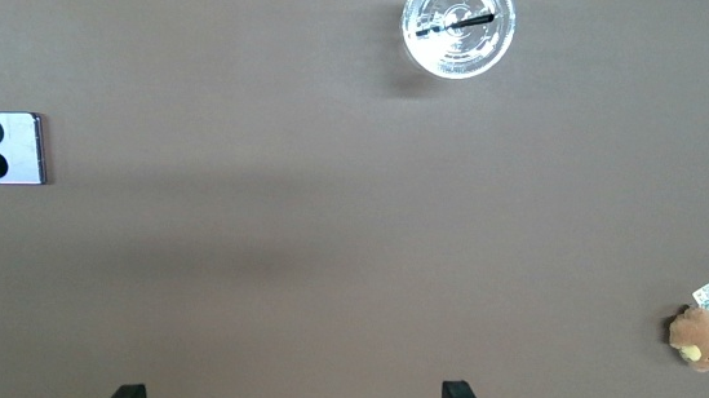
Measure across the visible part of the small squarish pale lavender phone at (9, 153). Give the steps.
Real size ≈ 8.4 cm
Edges: (6, 113), (12, 184)
Size in the image = √((12 − 6)² + (184 − 113)²) = 71 px
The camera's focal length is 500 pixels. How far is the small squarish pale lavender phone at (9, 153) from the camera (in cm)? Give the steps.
Distance = focal length × real size / size in the image = 500 × 8.4 / 71 = 59.2 cm
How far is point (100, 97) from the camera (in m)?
0.591
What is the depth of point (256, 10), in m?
0.566
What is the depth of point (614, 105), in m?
0.572
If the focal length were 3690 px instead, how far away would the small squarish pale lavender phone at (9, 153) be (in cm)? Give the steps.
Distance = focal length × real size / size in the image = 3690 × 8.4 / 71 = 436.6 cm
